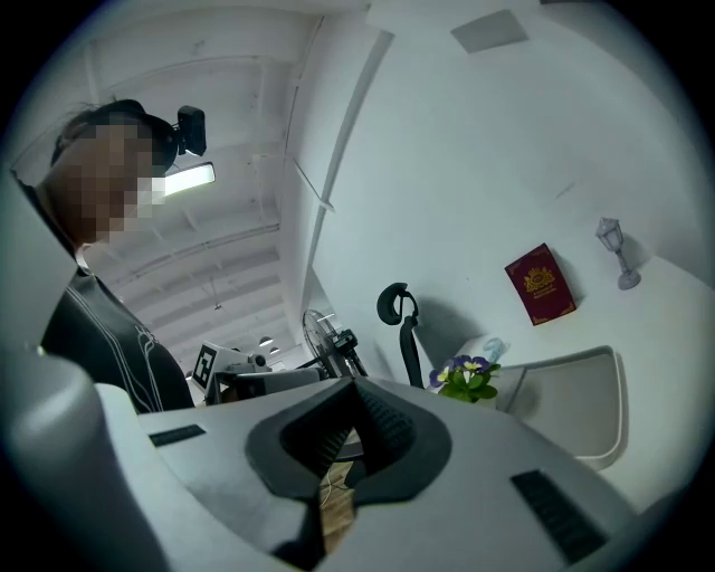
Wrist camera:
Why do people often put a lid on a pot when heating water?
The lid traps heat and steam, so the water boils sooner.
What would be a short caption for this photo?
A gripper's wide-angle view of a bright white workspace with a person standing nearby.
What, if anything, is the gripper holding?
Nothing; it's empty
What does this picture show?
A fisheye view from a gripper shows a white surface with several objects on it, including a small tray, and a person in a dark top and cap standing to the left in a white room with a beamed ceiling.
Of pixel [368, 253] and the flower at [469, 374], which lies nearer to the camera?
the flower at [469, 374]
